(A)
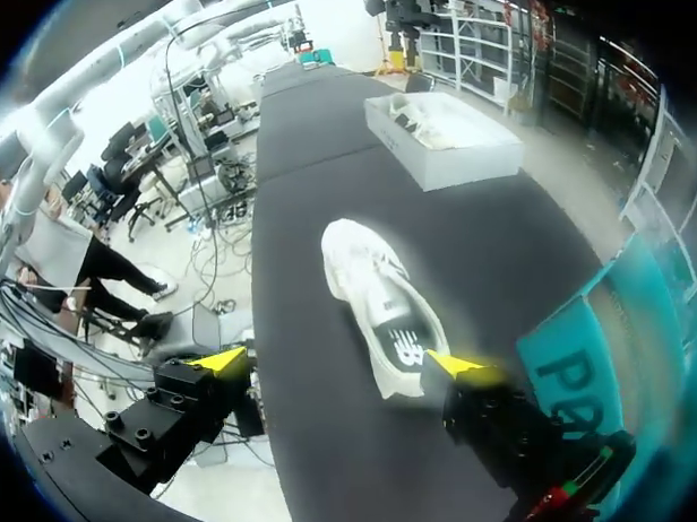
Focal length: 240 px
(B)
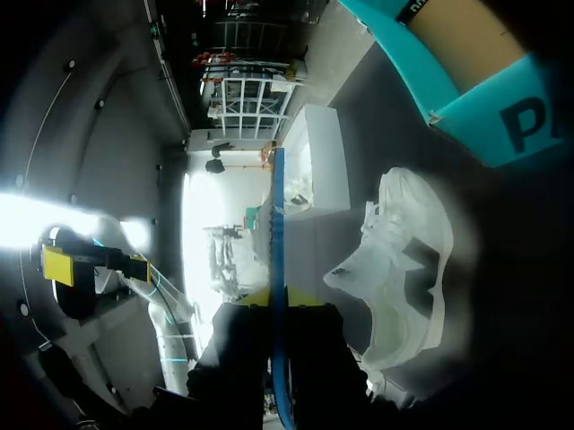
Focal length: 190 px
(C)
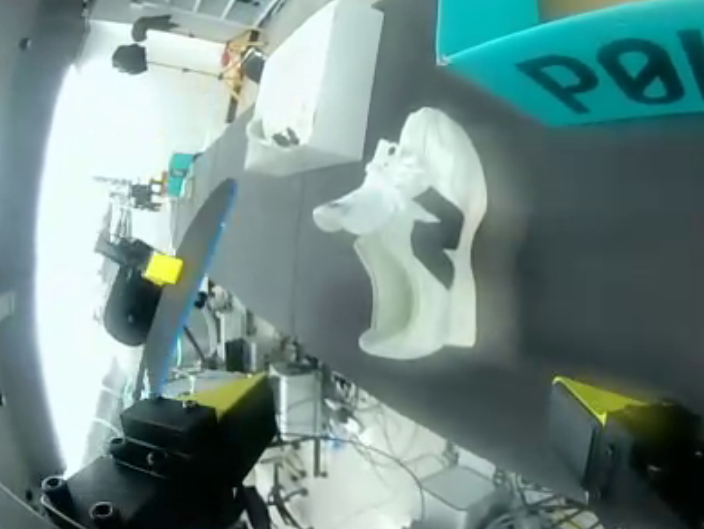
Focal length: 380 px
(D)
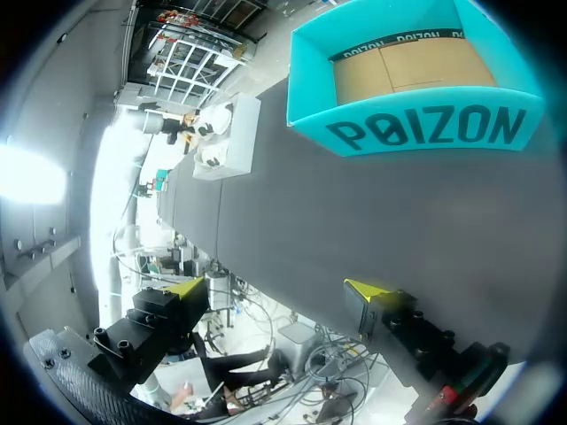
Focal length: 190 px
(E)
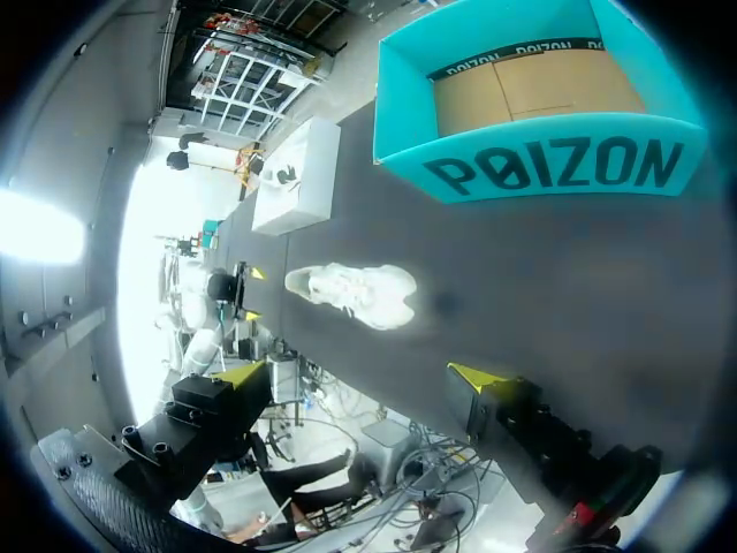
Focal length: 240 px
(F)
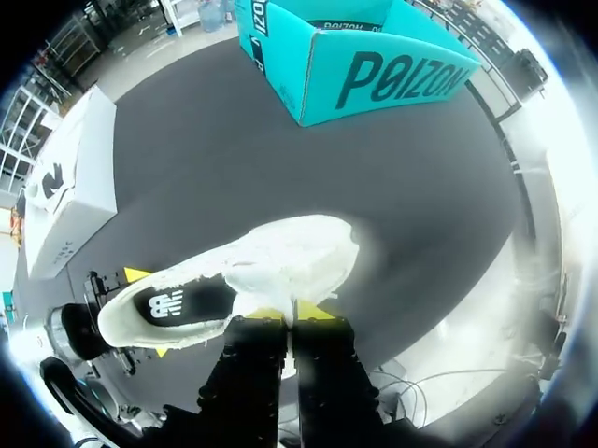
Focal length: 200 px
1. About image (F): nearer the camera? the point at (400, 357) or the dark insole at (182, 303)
the dark insole at (182, 303)
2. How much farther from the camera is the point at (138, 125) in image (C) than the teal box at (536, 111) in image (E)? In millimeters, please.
3793 millimeters
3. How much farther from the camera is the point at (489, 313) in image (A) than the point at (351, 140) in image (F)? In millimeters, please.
50 millimeters
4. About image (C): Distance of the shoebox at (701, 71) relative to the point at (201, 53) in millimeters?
5450 millimeters
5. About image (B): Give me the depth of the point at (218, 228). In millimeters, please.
1731 millimeters
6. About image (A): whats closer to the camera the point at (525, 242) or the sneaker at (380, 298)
the sneaker at (380, 298)
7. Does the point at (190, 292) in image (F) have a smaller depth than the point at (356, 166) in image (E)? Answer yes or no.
yes
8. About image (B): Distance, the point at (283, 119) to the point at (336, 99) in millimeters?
4332 millimeters
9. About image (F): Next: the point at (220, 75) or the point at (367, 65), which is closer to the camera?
the point at (367, 65)
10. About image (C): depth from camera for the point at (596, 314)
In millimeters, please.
285 millimeters
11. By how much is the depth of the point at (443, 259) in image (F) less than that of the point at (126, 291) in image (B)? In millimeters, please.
1992 millimeters
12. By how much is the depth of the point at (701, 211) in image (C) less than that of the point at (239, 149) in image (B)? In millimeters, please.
4702 millimeters
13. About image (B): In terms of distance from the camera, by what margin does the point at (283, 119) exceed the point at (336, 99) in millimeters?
3799 millimeters
